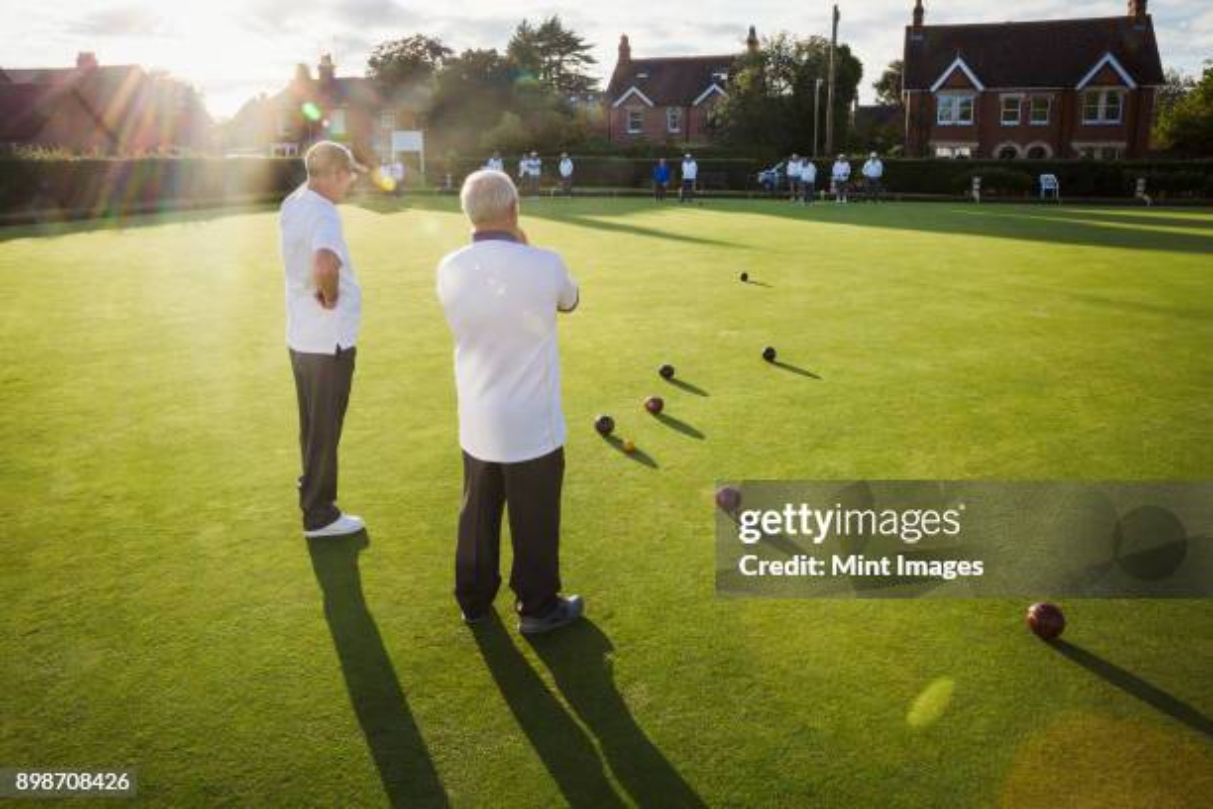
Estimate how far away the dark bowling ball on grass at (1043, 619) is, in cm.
415.6
